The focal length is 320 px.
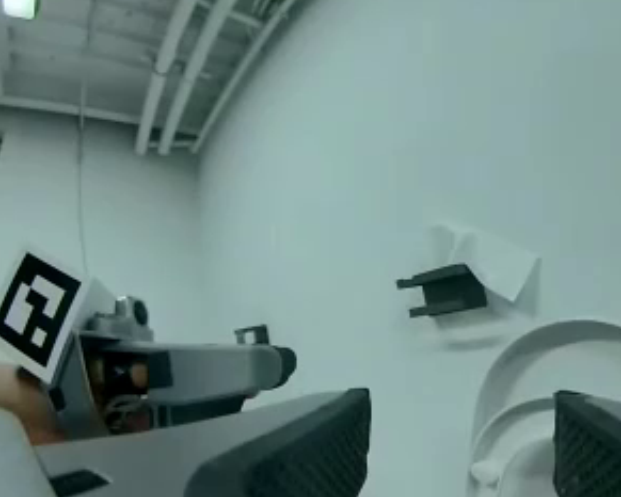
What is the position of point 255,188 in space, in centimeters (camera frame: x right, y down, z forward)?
(-28.5, -29.5, 171.8)

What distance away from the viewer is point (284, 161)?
1.445 meters

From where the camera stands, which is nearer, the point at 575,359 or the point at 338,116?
the point at 575,359

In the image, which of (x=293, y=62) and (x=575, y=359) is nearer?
(x=575, y=359)

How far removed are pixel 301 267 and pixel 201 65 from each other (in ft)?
4.664

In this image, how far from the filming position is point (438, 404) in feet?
2.351

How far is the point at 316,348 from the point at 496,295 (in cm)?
74.9

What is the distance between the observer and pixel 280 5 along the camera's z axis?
1.473 meters

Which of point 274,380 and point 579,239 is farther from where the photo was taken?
point 579,239

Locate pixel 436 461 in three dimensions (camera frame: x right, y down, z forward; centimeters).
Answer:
(27.5, 56.6, 72.2)

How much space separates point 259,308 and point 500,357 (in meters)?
1.346

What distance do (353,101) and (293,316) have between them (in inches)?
33.04

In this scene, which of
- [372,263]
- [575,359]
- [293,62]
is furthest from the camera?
[293,62]

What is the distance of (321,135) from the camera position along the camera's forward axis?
1198mm

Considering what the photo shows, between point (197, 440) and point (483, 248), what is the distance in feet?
2.118

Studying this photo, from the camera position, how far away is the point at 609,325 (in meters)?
0.267

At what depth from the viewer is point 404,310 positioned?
817mm

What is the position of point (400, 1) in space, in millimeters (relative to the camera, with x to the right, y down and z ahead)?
(220, -810, 874)

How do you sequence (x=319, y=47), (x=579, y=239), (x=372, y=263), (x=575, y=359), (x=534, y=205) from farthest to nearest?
(x=319, y=47) → (x=372, y=263) → (x=534, y=205) → (x=579, y=239) → (x=575, y=359)

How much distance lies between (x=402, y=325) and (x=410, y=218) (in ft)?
0.932

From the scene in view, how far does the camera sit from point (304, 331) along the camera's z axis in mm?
1272

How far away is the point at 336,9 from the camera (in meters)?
1.207

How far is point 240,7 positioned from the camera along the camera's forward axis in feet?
5.243
